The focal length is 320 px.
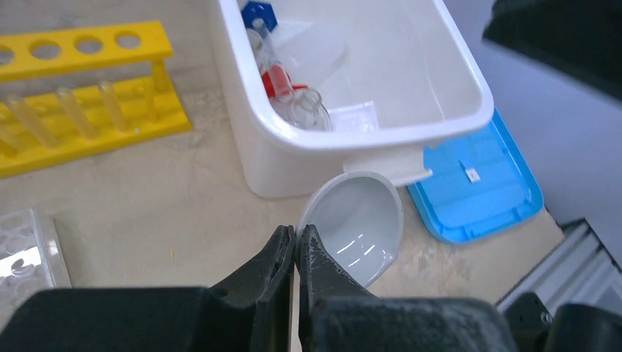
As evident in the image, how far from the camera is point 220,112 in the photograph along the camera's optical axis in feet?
1.306

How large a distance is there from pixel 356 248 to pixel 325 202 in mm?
37

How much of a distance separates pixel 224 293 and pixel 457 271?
420mm

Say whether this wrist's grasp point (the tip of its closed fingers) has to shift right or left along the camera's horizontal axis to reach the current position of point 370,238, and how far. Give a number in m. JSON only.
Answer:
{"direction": "right", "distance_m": 0.037}

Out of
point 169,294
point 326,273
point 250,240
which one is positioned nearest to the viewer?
point 169,294

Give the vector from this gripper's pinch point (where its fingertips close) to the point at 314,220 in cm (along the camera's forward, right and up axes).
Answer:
(0.0, 0.7, 0.5)

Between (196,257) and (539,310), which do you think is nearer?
(196,257)

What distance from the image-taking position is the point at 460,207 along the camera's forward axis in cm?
45.4

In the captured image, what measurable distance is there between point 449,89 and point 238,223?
0.266 m

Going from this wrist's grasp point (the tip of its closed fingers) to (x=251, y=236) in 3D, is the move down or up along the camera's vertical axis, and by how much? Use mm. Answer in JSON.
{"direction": "down", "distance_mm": 40}

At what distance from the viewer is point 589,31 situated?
110 mm

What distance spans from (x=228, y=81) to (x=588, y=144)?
1.777 feet

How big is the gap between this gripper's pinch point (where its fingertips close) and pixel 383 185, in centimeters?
4.8

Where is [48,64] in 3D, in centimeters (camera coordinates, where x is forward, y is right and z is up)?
(26.1, -22.4, 9.6)

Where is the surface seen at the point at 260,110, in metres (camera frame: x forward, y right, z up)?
(0.207, -0.036, 0.045)

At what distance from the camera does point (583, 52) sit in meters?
0.113

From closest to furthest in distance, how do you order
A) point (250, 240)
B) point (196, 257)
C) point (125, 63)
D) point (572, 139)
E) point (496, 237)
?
point (125, 63) < point (196, 257) < point (250, 240) < point (496, 237) < point (572, 139)

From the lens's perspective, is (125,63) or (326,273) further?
(125,63)

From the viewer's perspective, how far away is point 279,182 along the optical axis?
31.9cm

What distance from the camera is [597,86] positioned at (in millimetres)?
116

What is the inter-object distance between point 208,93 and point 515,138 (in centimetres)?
53.2

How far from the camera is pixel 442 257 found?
42.1cm

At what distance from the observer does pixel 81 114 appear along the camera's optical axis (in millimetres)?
286

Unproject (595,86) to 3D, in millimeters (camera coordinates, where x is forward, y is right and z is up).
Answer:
(116, 104, 35)

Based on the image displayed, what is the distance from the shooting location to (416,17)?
1.152 ft

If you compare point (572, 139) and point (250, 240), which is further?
point (572, 139)

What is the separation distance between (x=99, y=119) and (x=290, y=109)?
0.203 metres
